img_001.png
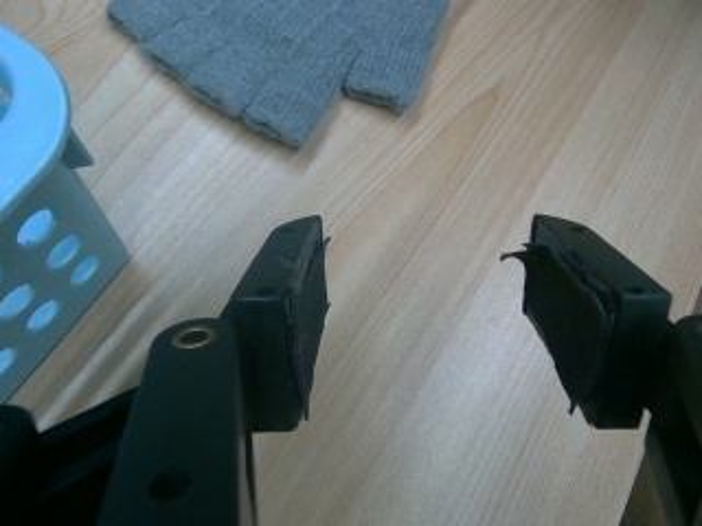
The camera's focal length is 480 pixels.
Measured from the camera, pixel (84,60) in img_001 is 18.3 cm away.
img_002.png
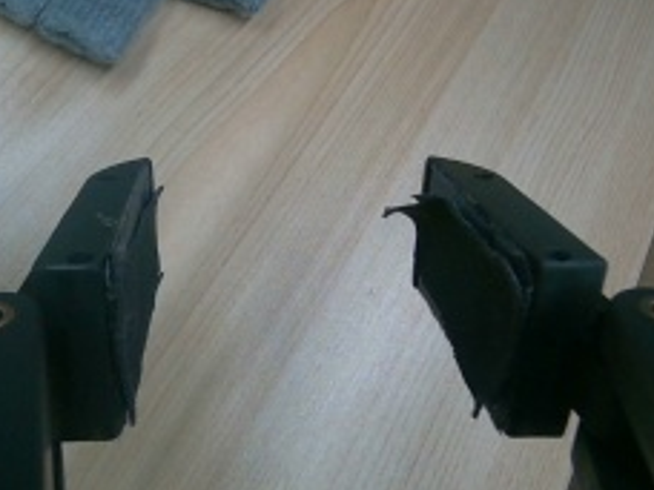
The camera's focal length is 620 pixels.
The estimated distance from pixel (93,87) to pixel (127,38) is 1.7 cm.
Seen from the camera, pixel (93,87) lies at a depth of 16.5 cm.
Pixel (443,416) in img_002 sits 17.1 cm from the camera.
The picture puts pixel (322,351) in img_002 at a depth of 16.5 cm.
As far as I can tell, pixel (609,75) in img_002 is 23.4 cm from the camera.
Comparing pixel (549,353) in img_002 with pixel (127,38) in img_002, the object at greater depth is pixel (127,38) in img_002.
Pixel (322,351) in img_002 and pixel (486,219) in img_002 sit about 8.6 cm from each other.
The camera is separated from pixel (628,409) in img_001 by 7.6 cm.
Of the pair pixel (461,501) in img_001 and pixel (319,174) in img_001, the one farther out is pixel (319,174) in img_001.
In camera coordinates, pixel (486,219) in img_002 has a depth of 8.8 cm.
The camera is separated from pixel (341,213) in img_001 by 17.6 cm.
